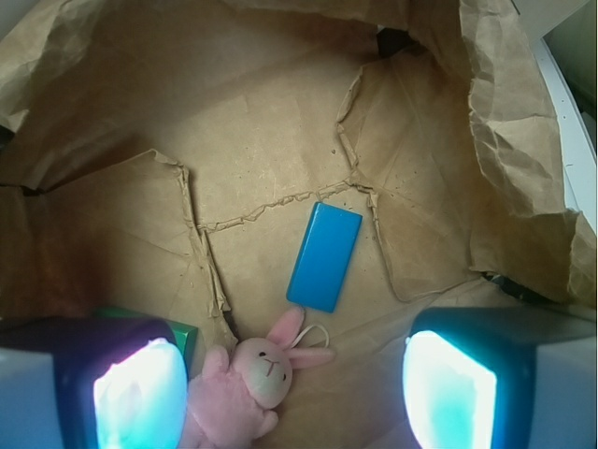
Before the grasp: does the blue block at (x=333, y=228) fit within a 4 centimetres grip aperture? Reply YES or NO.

YES

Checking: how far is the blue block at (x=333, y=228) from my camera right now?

Estimated at 183 millimetres.

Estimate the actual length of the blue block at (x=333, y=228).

About 60 millimetres.

